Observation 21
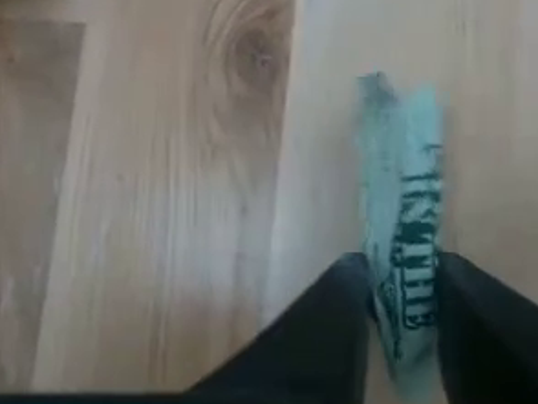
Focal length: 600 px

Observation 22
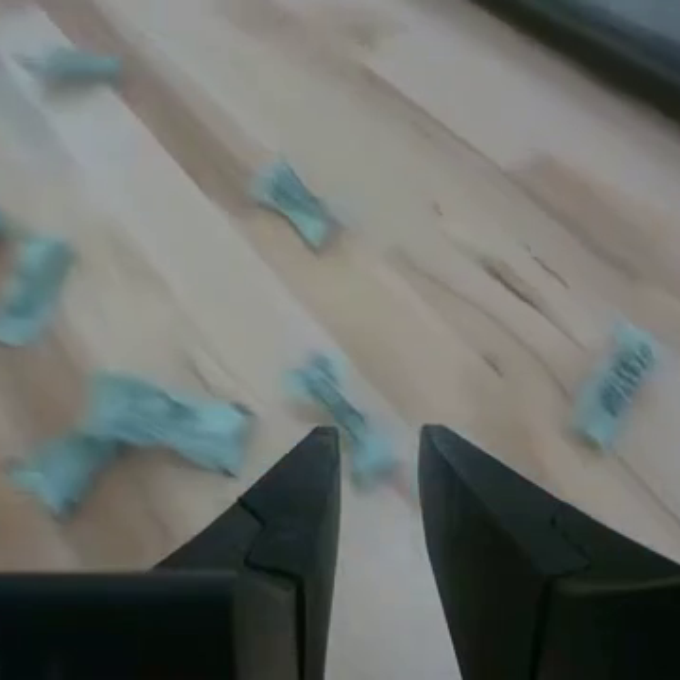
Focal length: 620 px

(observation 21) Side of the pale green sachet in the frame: right.
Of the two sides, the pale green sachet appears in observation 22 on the left.
